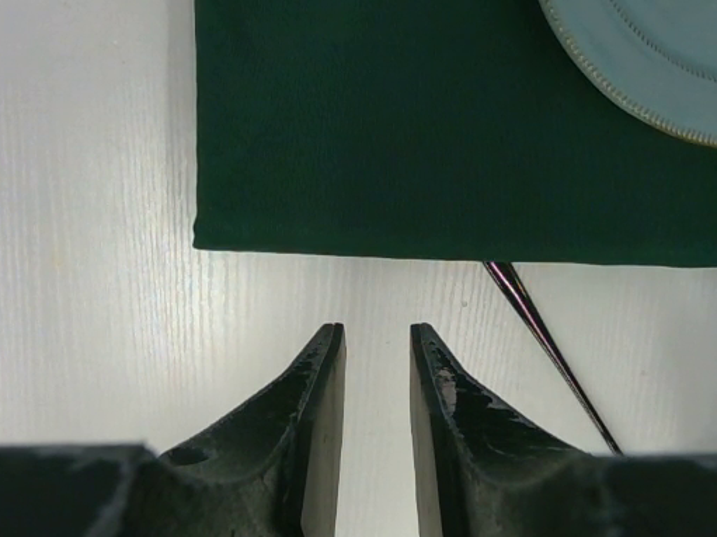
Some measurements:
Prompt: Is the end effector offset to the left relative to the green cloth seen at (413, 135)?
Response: yes

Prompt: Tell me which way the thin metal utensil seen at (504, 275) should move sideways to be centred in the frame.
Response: left

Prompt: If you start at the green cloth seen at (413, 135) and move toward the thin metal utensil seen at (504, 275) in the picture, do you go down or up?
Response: down

